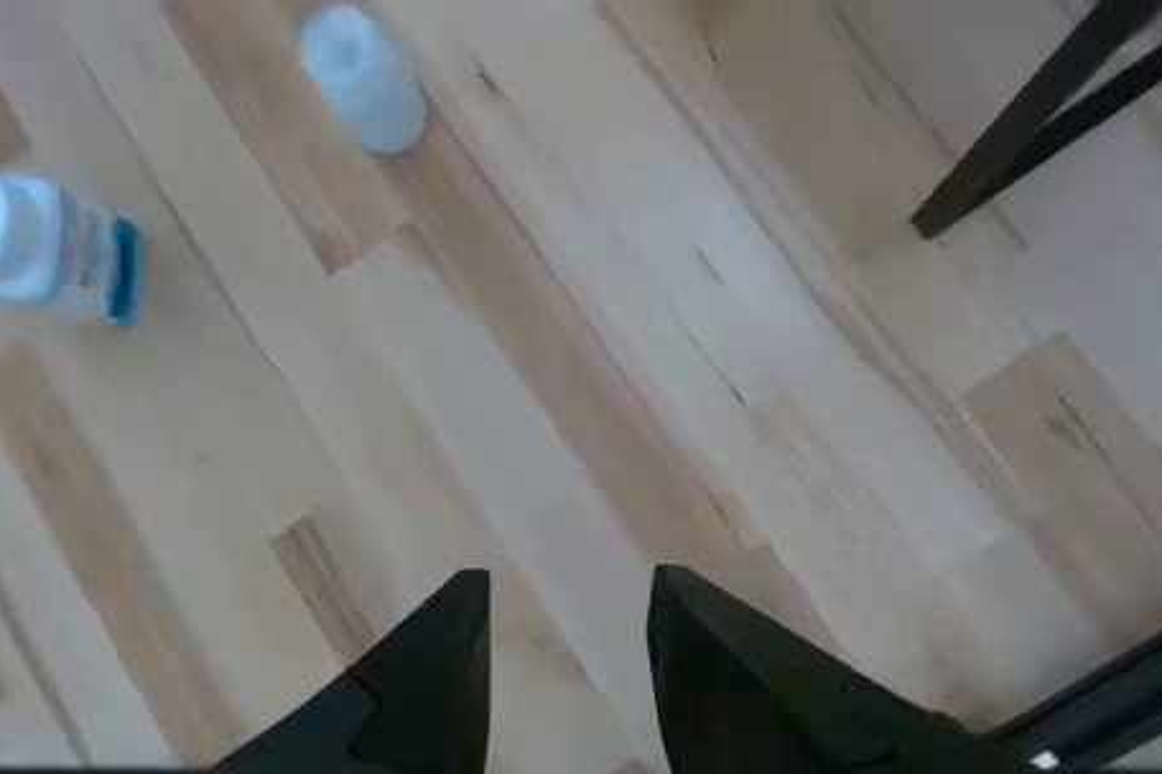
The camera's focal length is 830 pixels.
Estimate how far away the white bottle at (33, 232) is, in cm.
32.5
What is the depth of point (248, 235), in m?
0.368
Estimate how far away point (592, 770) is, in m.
0.328
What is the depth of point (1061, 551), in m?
0.298
